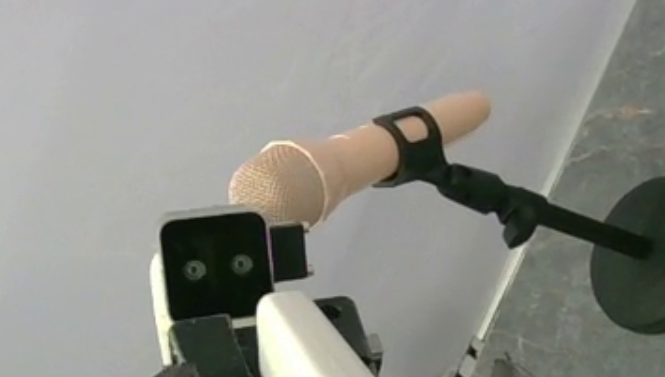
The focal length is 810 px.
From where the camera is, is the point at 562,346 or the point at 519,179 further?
the point at 519,179

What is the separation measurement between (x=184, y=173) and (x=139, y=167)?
1.43 inches

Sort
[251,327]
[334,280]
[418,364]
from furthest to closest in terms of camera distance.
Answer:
1. [418,364]
2. [334,280]
3. [251,327]

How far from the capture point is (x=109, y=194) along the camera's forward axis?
65.8 cm

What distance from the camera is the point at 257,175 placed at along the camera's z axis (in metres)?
0.409

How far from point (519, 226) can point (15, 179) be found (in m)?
0.383

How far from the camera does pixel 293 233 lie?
1.056 ft

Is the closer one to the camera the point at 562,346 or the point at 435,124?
the point at 435,124

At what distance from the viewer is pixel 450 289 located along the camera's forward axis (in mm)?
788

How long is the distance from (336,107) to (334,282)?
15.9 centimetres

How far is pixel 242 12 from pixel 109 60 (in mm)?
110

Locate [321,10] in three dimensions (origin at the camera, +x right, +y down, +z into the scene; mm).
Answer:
(-9, -142, 679)

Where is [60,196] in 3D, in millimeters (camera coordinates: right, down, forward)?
(-214, 7, 646)

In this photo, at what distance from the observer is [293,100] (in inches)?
27.18

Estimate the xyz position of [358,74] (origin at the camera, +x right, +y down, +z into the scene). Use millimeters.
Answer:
(23, -95, 704)

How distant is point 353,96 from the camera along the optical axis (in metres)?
0.708

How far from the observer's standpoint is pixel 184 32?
25.51 inches

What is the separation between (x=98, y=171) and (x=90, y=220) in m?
0.040

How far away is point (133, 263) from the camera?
0.678 meters

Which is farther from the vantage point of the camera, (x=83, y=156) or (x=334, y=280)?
(x=334, y=280)

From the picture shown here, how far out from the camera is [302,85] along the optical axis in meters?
0.690

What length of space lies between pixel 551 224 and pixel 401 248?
25.0 cm

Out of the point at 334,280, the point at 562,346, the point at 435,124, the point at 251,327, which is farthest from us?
the point at 334,280
